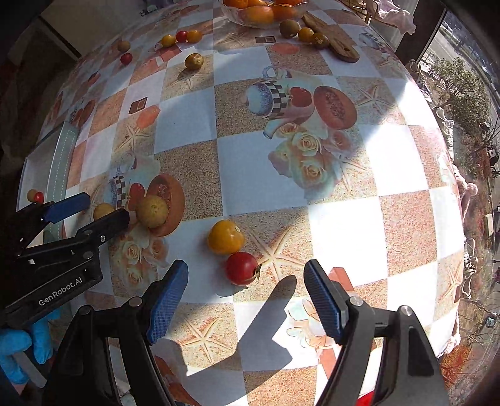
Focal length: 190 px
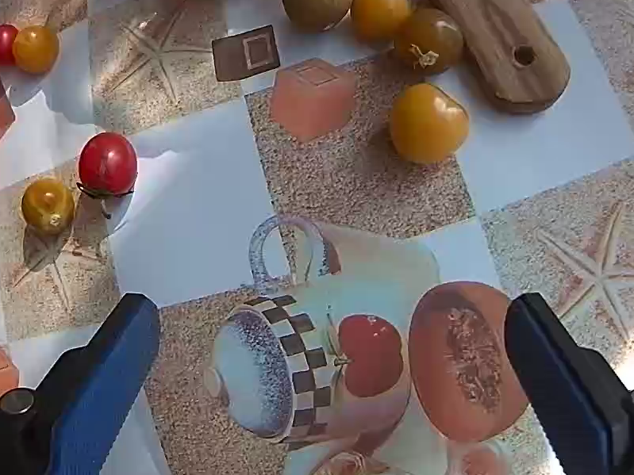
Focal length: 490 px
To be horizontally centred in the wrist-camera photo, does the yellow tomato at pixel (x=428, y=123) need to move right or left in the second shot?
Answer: left
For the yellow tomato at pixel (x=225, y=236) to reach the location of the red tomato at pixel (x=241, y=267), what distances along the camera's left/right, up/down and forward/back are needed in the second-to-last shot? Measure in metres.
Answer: right by 0.010, down by 0.020, back by 0.004
